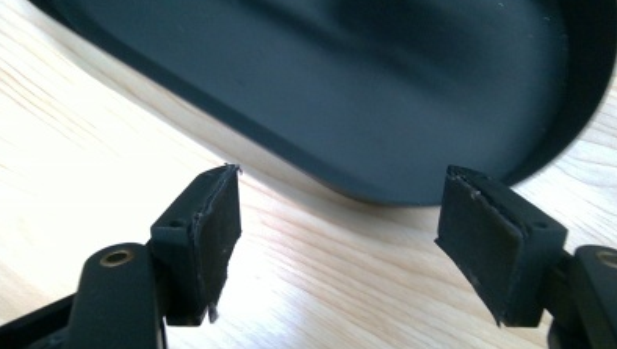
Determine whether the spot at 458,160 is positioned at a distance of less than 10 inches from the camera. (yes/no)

yes

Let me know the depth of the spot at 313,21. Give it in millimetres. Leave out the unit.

171

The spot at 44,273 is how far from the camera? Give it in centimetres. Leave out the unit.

17.1

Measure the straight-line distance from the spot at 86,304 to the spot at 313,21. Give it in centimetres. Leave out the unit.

15.7

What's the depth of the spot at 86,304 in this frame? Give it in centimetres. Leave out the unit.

5.5

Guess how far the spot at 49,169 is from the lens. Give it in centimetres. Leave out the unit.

17.8

